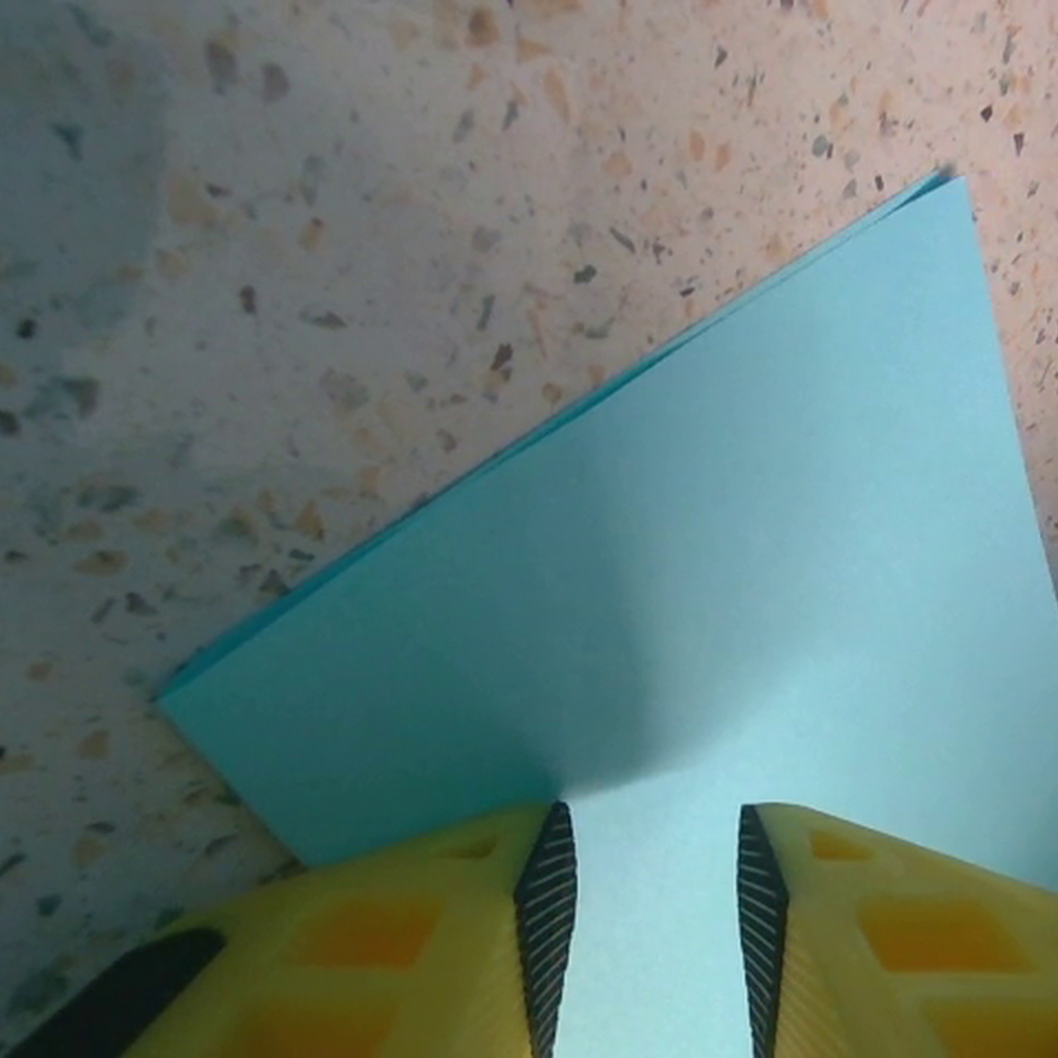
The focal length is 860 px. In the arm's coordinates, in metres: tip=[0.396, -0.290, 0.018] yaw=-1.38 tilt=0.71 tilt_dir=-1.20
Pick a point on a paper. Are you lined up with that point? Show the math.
Paper: pixel (728, 574)
Going straight down, the gripper lands at: (616, 814)
Gap right in the image ≈ 0.016 m
Gap up in the image ≈ 0.026 m
Image right, in the arm's axes = (cos(yaw), sin(yaw)) = (cos(-1.38), sin(-1.38)) = (0.190, -0.982)
Image up, in the arm's axes = (-sin(yaw), cos(yaw)) = (0.982, 0.190)
Move = gap right × image right + gap up × image up = 0.016 × (0.190, -0.982) + 0.026 × (0.982, 0.190) = (0.029, -0.011) m
New position = tip + move = (0.396, -0.290) + (0.029, -0.011) = (0.425, -0.301) m
Length of the move = √(0.029² + (-0.011)²) = 0.031 m
Lined up (within 0.02 m)? 0.031 ≥ 0.02, so no
